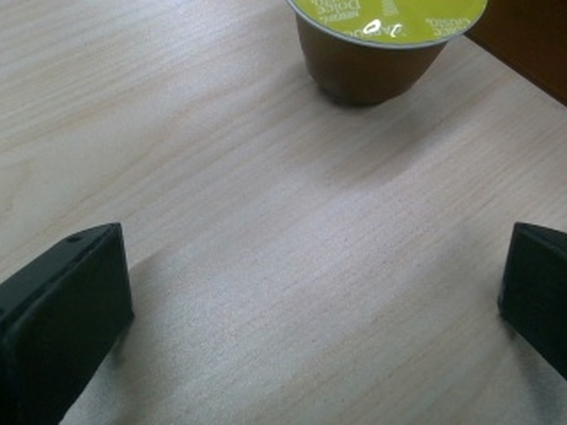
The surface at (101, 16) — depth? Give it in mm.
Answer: 148 millimetres
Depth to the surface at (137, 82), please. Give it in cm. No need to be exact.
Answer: 13 centimetres
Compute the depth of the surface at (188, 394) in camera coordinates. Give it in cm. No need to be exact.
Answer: 9 centimetres
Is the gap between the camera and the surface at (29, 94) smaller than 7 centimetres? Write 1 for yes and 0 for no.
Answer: 0
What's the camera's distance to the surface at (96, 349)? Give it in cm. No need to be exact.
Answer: 7 centimetres
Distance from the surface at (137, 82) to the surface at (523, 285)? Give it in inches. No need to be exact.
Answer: 5 inches
